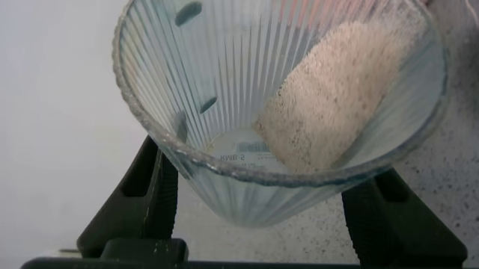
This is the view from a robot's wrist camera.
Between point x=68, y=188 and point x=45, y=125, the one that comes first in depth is point x=45, y=125.
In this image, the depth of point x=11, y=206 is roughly 0.69 meters.
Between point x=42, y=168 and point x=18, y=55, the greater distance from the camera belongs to point x=42, y=168.
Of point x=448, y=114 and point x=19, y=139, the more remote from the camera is point x=19, y=139.
